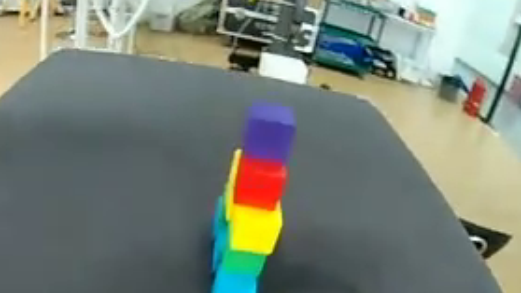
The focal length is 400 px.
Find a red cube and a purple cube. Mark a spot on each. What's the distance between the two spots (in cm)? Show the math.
Red cube: pixel (262, 178), depth ≈ 25.4 cm
Purple cube: pixel (271, 129), depth ≈ 25.4 cm
Difference in the image plane ≈ 3.2 cm
Depth difference = 25.4 - 25.4 = 0.0 cm
Straight-line distance = √(difference in the image plane² + depth difference²) = √(3.2² + 0.0²) = 3.2 cm
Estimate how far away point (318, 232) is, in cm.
40.1
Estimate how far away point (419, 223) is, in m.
0.451
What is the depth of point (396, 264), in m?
0.379
